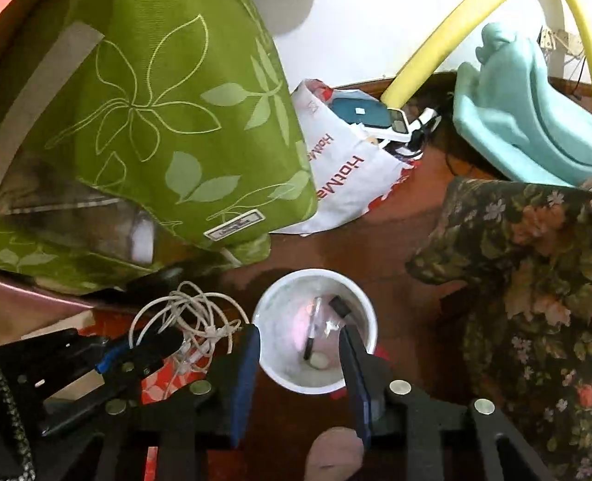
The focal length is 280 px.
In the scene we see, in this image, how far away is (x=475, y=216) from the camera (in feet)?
0.753

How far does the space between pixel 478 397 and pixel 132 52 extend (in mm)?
474

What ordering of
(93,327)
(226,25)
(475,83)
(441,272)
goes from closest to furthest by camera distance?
(226,25)
(441,272)
(93,327)
(475,83)

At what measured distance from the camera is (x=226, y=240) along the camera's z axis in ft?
0.956

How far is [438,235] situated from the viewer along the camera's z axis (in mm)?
299

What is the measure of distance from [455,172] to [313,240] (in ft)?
1.293

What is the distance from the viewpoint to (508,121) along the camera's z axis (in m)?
0.459

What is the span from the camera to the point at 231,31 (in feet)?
0.445

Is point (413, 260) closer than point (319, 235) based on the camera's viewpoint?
Yes

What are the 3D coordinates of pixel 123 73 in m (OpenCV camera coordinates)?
(-0.085, -0.086, 0.105)

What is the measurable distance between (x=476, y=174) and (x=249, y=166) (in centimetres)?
62.8

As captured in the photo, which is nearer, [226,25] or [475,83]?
[226,25]

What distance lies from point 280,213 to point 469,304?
0.965 feet

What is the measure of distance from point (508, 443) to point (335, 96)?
2.296 ft

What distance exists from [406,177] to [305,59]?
0.368 meters

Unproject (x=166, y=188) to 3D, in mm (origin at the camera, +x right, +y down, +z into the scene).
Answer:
(-96, -41, 196)

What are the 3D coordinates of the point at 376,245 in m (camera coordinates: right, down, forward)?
(0.176, 0.010, 0.612)

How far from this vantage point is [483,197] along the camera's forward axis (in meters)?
0.224

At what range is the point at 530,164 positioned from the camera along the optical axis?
0.495 m

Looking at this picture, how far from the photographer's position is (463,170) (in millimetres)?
608

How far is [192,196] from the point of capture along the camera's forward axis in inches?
8.51

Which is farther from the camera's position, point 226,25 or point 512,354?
point 512,354

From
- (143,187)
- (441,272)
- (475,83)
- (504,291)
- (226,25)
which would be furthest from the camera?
(475,83)
